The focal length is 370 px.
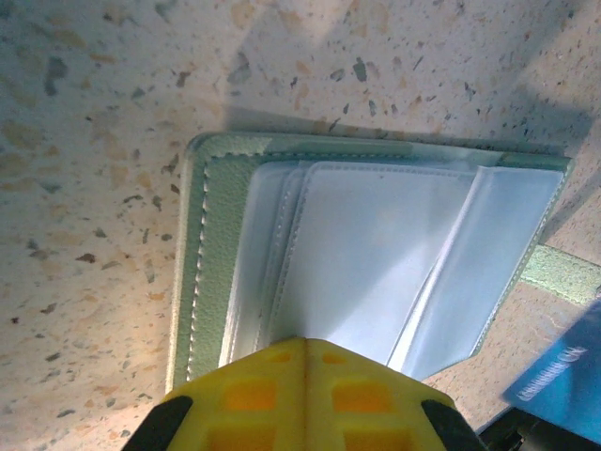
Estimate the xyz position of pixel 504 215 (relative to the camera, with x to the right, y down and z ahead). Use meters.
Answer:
(0.074, -0.003, 0.131)

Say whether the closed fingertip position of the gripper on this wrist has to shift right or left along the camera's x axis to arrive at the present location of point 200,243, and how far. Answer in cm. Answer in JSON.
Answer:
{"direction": "left", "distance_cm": 2.1}

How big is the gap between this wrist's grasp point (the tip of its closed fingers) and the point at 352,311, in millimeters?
19

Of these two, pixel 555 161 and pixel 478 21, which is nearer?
pixel 478 21

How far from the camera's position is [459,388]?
224 mm

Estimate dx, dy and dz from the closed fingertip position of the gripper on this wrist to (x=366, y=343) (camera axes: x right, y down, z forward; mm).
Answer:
(20, 3, 22)

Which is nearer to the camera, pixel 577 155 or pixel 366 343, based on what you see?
pixel 366 343

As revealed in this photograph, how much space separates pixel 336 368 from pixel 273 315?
0.77 inches

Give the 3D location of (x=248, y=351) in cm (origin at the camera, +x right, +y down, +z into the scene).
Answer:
(-1.2, 3.0, 8.8)

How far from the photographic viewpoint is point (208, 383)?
0.067 metres

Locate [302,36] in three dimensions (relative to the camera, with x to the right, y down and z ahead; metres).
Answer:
(0.000, -0.034, 0.066)

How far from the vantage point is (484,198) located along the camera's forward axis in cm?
11.8

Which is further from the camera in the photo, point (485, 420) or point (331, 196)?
point (485, 420)

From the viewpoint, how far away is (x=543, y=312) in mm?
252

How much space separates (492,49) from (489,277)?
0.294 feet

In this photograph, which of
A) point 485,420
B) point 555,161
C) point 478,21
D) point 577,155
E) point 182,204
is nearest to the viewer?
point 182,204

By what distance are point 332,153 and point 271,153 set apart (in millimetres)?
15

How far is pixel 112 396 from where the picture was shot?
0.259 feet

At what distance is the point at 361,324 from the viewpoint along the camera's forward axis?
0.354 ft

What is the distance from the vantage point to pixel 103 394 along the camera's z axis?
7.7cm

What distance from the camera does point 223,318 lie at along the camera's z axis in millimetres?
81

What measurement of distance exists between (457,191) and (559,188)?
0.074 m

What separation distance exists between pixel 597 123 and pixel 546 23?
7.9 centimetres

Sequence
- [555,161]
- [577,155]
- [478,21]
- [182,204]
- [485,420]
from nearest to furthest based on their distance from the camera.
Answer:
[182,204] → [478,21] → [555,161] → [577,155] → [485,420]

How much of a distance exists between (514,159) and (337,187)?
0.249 ft

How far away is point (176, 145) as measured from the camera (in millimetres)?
62

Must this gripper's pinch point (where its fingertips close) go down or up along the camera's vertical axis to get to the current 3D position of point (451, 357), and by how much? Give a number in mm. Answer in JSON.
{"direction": "down", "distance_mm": 26}
